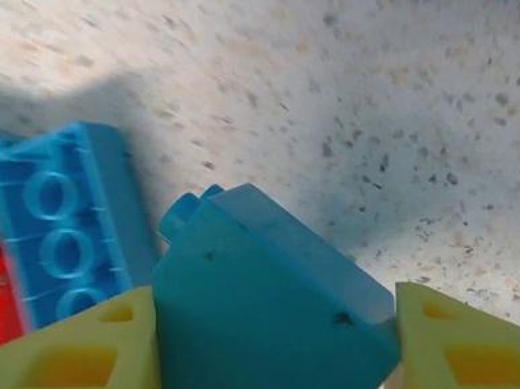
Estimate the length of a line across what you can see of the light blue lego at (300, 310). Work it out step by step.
Physical size ~ 3.7 cm
Edges: (158, 323), (393, 303)
Size in pixels = sqrt((393 - 158)**2 + (323 - 303)**2) = 236 px
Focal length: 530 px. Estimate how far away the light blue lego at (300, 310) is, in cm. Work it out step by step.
Depth = focal length * physical size / size in pixels = 530 * 3.7 / 236 = 8.3 cm
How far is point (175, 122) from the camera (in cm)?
15.8
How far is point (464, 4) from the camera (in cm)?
14.1
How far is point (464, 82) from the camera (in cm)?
14.0
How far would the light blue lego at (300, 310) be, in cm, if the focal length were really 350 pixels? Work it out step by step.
Depth = focal length * physical size / size in pixels = 350 * 3.7 / 236 = 5.5 cm
